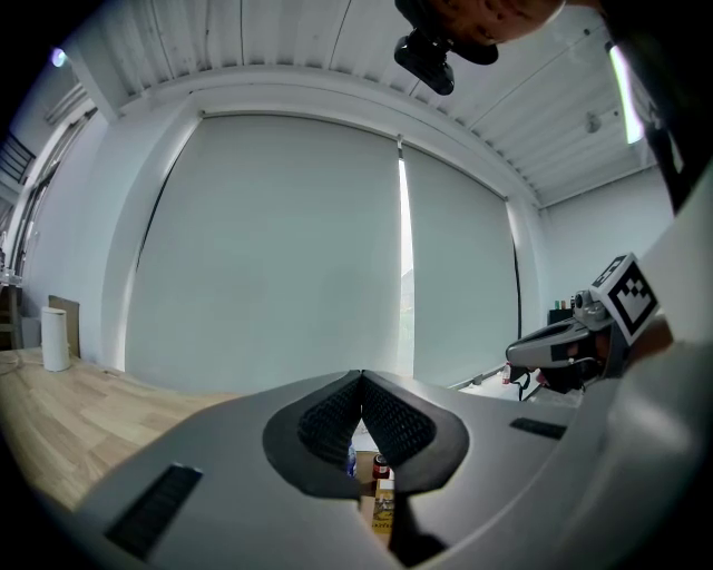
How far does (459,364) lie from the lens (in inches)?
43.91

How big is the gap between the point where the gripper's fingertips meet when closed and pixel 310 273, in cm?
81.1

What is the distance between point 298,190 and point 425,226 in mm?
878

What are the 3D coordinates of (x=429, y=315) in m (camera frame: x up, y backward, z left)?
(-0.193, -1.050, -0.468)

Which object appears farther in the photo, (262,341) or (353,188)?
(353,188)

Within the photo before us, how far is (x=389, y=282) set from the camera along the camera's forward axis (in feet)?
3.346

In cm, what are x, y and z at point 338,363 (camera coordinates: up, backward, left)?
(-42.4, -86.9, 11.1)

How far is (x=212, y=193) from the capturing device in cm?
71.4

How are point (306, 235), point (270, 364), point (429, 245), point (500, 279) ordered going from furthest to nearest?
point (500, 279) → point (429, 245) → point (306, 235) → point (270, 364)

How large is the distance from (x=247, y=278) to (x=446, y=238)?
134.4 centimetres

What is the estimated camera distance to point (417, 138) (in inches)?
45.83

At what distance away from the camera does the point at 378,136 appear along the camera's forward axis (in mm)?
1123

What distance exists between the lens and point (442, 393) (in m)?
0.070

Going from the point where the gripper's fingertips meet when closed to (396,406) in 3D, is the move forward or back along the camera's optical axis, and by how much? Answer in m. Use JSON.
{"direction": "back", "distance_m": 0.037}

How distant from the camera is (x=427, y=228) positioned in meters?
1.126

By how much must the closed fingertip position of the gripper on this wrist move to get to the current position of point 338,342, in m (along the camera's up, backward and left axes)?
(-0.251, -0.771, 0.117)

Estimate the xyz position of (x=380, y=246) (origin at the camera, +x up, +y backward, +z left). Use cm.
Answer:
(24.7, -102.1, -13.7)

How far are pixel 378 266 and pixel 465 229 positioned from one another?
939 millimetres

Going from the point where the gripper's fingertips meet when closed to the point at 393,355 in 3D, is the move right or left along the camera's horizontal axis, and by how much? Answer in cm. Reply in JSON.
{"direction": "right", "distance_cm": 21.2}

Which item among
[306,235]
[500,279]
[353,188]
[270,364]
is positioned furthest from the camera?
[500,279]

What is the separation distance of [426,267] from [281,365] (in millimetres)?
1049

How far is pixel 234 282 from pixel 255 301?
5.80 inches

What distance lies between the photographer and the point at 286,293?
81.8 centimetres

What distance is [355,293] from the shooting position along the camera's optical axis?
942 millimetres

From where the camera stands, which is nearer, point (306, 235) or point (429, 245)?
point (306, 235)

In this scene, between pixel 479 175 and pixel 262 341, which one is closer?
pixel 262 341

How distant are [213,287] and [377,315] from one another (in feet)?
2.953
